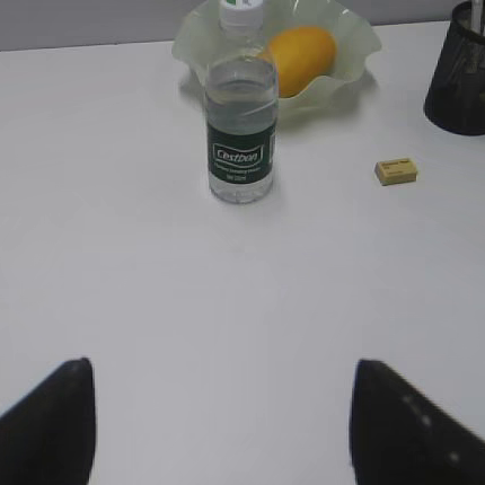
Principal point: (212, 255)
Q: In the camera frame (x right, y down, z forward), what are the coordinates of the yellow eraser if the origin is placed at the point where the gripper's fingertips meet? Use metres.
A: 0.161, -0.104, 0.374
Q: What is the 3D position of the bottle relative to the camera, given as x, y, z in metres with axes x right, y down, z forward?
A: 0.023, -0.119, 0.407
